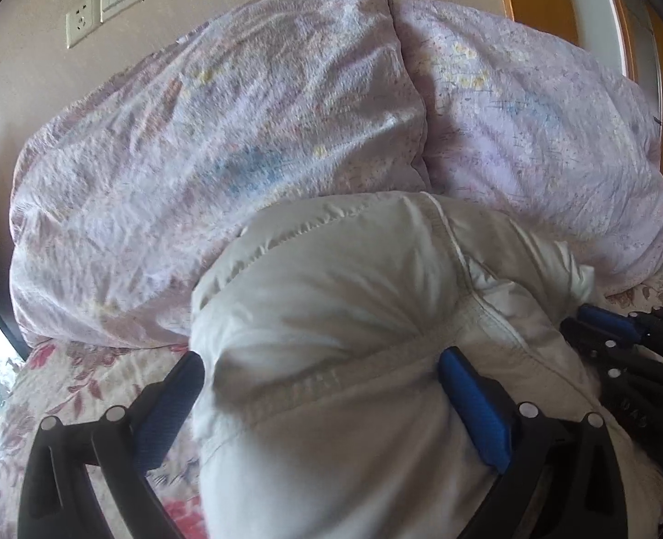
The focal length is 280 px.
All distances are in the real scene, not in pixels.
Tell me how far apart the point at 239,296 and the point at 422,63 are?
250mm

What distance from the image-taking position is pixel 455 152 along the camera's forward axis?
0.731 feet

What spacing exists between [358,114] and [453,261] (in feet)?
0.436

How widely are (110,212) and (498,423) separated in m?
0.325

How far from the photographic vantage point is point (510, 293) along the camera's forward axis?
0.121m

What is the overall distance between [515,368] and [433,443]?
0.050 meters

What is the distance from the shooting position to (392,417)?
91mm

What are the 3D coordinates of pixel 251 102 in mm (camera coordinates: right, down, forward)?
(-60, -129, 185)

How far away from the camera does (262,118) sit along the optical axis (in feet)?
0.608

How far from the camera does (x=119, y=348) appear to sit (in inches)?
9.29

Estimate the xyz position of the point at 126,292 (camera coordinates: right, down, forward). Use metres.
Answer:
(-0.186, 0.020, 0.208)

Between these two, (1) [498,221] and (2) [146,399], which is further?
(1) [498,221]

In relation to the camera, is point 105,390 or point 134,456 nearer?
point 134,456

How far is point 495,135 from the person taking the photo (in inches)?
7.78

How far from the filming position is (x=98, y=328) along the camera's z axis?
214 millimetres

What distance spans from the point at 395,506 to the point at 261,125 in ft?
0.758

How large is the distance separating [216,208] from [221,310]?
123 mm

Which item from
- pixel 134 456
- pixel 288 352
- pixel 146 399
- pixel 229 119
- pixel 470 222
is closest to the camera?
pixel 134 456

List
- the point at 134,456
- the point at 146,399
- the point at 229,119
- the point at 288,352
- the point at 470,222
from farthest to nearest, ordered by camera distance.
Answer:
the point at 229,119 > the point at 470,222 > the point at 288,352 > the point at 146,399 > the point at 134,456

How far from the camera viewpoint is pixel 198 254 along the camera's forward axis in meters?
0.200

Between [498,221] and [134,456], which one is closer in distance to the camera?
[134,456]

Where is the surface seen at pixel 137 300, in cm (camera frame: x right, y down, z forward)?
(-17.1, 2.7, 20.6)

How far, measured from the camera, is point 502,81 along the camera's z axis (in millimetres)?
174
